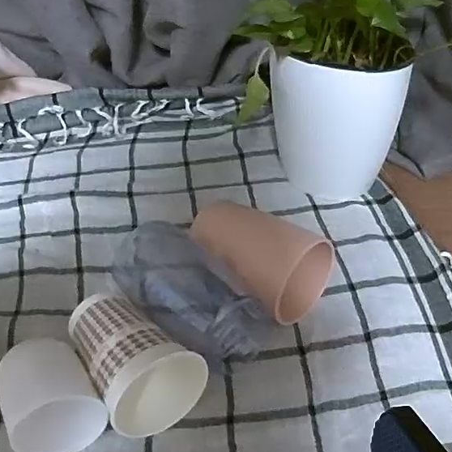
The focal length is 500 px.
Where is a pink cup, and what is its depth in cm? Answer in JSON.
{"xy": [266, 262], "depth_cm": 35.7}
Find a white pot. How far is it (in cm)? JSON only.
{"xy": [339, 125], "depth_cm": 41.8}
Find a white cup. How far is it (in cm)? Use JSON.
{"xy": [47, 401], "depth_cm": 28.9}
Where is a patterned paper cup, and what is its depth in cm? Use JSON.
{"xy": [140, 368], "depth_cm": 29.6}
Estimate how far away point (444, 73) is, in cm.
44.3
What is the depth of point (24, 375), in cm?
30.5
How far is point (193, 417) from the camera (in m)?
0.341
